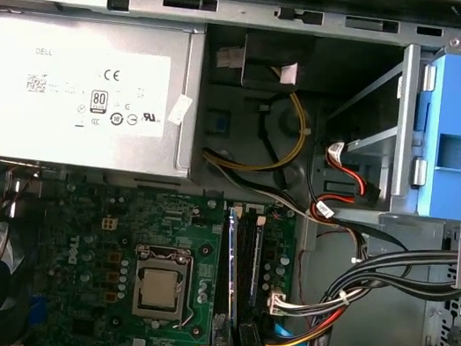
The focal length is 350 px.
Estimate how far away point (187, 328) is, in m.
0.321
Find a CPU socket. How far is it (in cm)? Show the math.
Position in the image: (164, 272)
Opposite edges: (159, 320), (165, 248)
Span in pixels = sqrt((165 - 159)^2 + (320 - 248)^2) = 72 px
Physical span ≈ 6.5 cm
Depth = focal length * physical span / span in pixels = 350 * 6.5 / 72 = 31.6 cm
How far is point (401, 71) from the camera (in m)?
0.192
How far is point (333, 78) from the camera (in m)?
0.262
